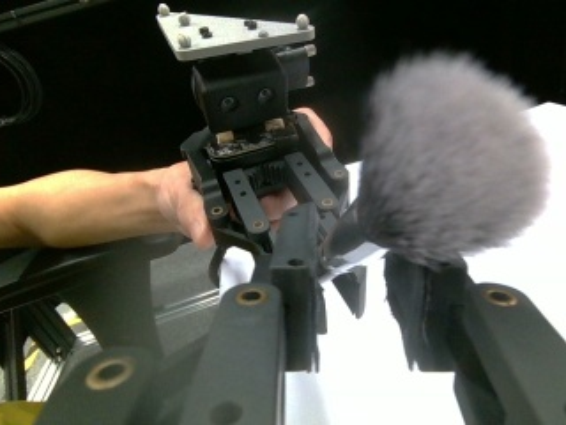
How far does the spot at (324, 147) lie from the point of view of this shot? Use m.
0.199 m.

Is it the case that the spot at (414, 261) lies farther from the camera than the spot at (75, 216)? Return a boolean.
False

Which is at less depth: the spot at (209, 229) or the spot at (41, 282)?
The spot at (209, 229).

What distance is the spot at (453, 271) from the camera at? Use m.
0.070 m.

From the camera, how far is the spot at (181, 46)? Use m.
0.176 m.

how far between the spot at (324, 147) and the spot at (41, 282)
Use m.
0.331 m.

